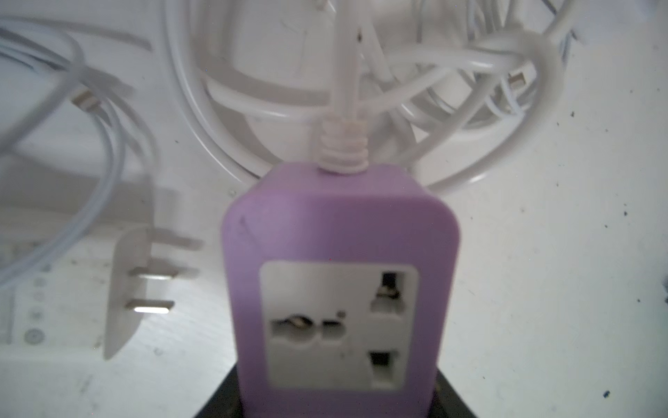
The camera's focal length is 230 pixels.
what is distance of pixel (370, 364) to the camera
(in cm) 5.6 cm
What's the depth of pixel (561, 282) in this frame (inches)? 6.4 in
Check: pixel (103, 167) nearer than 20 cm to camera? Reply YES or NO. YES
